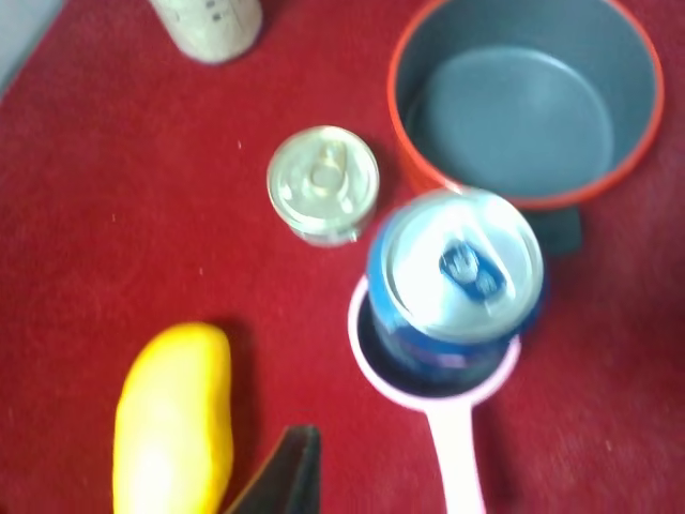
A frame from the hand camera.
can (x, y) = <455, 281>
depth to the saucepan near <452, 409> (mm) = 316
